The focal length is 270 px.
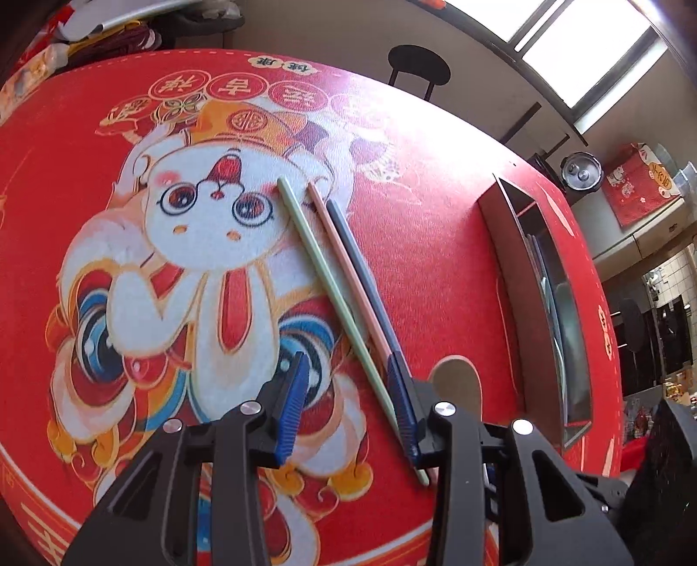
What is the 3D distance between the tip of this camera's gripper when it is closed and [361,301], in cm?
4.2

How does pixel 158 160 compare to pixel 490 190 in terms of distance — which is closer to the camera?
pixel 158 160

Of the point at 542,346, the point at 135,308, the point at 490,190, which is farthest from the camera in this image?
the point at 490,190

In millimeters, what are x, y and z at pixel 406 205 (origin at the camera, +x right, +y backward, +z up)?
(51, -219, 72)

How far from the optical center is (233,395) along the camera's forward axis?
119mm

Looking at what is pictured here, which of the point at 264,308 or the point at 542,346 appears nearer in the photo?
the point at 264,308

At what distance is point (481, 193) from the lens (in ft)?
0.937

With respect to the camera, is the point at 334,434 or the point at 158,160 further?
the point at 158,160

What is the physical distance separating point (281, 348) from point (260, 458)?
7.7cm

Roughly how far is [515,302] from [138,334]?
289 millimetres

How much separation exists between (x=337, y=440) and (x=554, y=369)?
0.176 m

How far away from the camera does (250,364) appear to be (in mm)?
128

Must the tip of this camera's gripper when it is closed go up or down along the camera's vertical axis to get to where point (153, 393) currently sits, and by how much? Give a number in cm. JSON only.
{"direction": "down", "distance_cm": 1.8}

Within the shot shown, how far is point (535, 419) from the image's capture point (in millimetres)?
170

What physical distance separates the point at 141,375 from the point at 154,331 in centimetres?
2.5

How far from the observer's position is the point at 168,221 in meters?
0.139

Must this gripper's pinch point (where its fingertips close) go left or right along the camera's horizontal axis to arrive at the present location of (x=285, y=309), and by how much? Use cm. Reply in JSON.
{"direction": "left", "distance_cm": 3.4}

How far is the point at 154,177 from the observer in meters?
0.144

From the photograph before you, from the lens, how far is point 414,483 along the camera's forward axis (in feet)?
0.425

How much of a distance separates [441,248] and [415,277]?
0.151ft

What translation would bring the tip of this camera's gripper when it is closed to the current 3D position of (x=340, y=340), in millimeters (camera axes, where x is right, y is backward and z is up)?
(-3, -21, 6)

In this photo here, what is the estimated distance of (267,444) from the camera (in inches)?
2.59

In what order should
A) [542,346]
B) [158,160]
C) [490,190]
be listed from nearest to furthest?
1. [158,160]
2. [542,346]
3. [490,190]

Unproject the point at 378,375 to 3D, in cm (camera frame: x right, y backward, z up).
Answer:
(1.8, -14.7, -4.9)

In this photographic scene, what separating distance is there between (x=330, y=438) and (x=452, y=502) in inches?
3.74

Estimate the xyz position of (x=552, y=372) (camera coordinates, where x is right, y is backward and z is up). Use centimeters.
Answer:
(16.7, -16.2, -6.7)

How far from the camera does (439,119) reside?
1.139 ft
